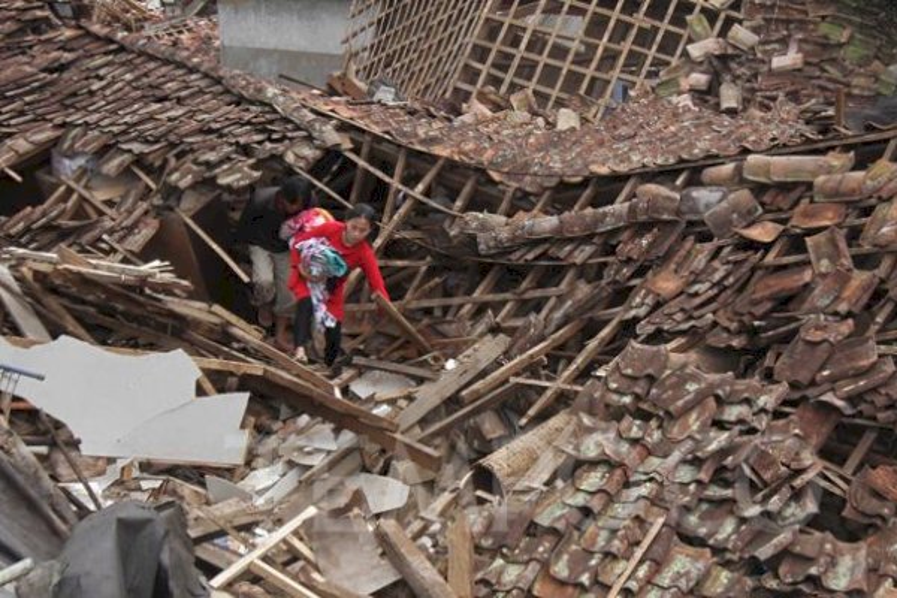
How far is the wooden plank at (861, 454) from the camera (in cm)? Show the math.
Edge pixels: (875, 429), (844, 474)
Physical size ≈ 29.0 cm
Size in the image = √((875 − 844)² + (474 − 429)²) = 55 px
Focal length ≈ 1210 px
Depth = focal length × physical size / size in the image = 1210 × 29.0 / 55 = 638.0 cm
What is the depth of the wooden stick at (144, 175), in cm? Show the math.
Edge pixels: (131, 165), (157, 189)
Physical size ≈ 29.7 cm
Size in the image = √((157 − 131)² + (189 − 165)²) = 35 px
Depth = focal length × physical size / size in the image = 1210 × 29.7 / 35 = 1026.8 cm
